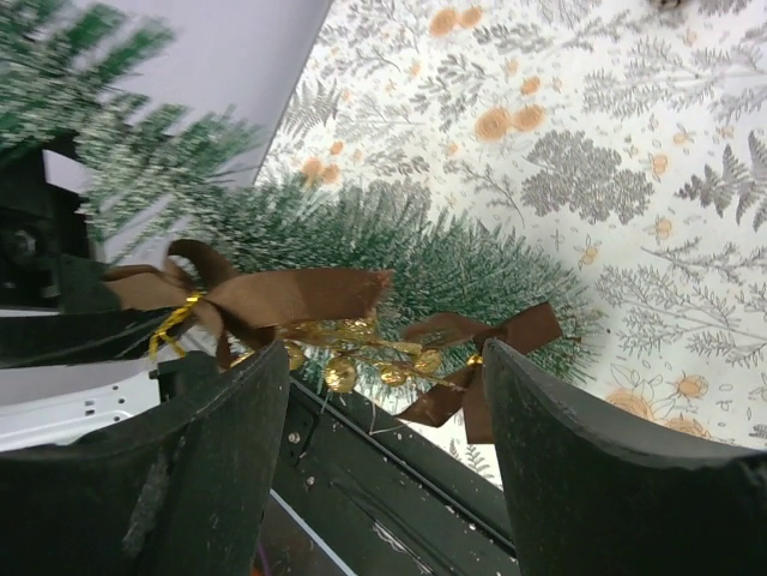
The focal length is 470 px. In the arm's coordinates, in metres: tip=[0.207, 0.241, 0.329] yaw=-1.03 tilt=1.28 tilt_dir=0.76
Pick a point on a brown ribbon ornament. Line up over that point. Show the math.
Brown ribbon ornament: pixel (529, 330)
Going straight down, the gripper lands at: (610, 416)
Offset right in the image ≈ 0.005 m (as if seen from straight overhead; perspective puts the point's pixel left of the landing spot)
Offset up in the image ≈ 0.033 m
Image right, in the arm's axes = (cos(yaw), sin(yaw)) = (cos(-1.03), sin(-1.03)) = (0.515, -0.857)
Image up, in the arm's axes = (-sin(yaw), cos(yaw)) = (0.857, 0.515)
Move = offset right × image right + offset up × image up = 0.005 × (0.515, -0.857) + 0.033 × (0.857, 0.515) = (0.031, 0.013) m
Goal = tip + move = (0.207, 0.241) + (0.031, 0.013) = (0.238, 0.254) m
Length of the move = √(0.031² + 0.013²) = 0.034 m
Lined up before moving (within 0.02 m)? 0.034 ≥ 0.02, so no
